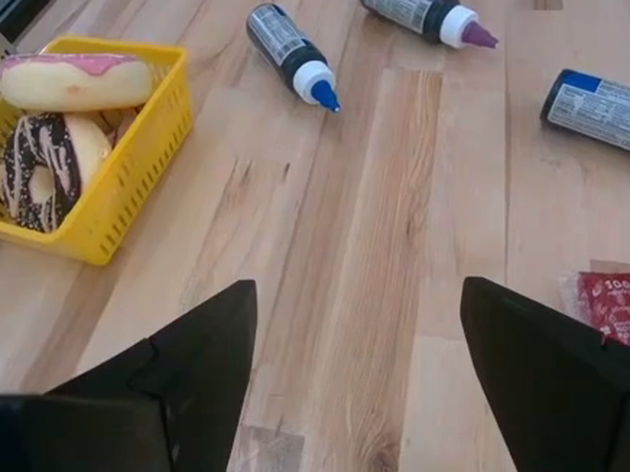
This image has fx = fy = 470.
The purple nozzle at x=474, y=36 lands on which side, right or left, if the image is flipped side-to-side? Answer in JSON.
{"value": "left"}
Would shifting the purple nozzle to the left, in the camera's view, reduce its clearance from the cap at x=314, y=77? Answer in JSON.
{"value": "yes"}
